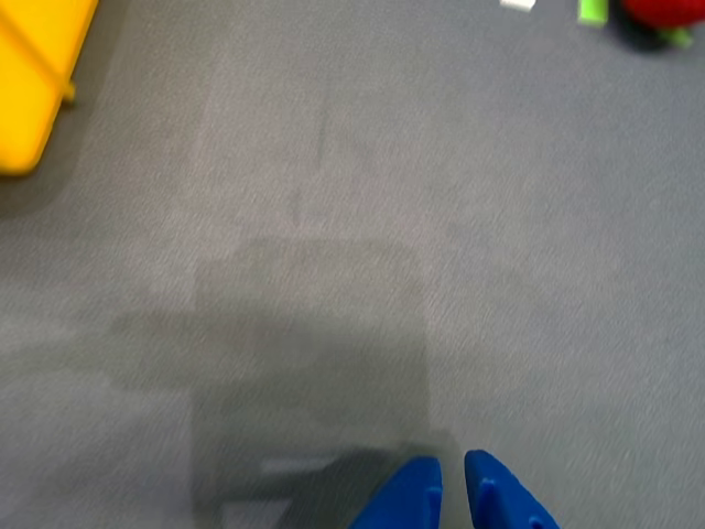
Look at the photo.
Determine whether the spot at (198, 66) is positioned at a distance of less than 24 centimetres from the camera.
Yes

What's the depth of the point located at (529, 254) in this frame? A rough figure will do. Write numbers in words.
Ten centimetres

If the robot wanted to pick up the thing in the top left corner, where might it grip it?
By its edge

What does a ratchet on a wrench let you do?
Turn a fastener without repositioning the wrench

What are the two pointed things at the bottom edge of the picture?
The gripper's blue fingertips

How far from the spot at (198, 66) is the spot at (266, 266)? A rough figure will do. Write numbers in words.
Five centimetres

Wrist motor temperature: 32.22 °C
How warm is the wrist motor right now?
The wrist motor is at 32.22 °C.

What's the as-the-crow-flies distance from the point located at (529, 254) to the spot at (206, 263)? A rough figure will do. Write numbers in words.
Eight centimetres

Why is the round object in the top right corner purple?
It isn't purple; the round object in the top right corner is red.

